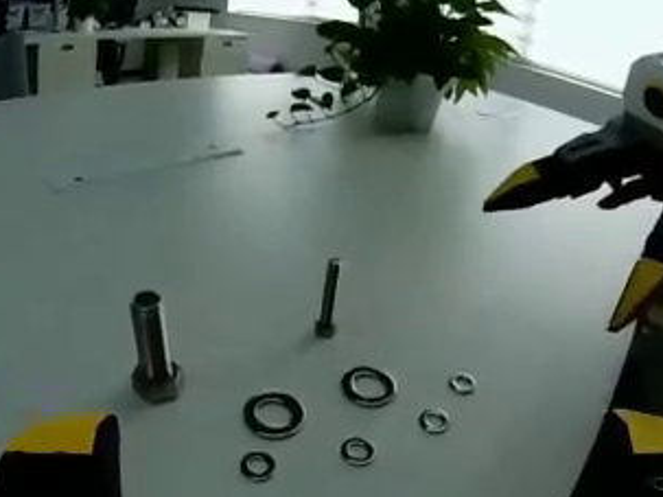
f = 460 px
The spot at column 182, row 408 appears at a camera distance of 0.253 meters.
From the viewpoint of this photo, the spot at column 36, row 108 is 0.792 meters away.
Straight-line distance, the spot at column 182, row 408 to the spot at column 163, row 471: 0.047 meters.
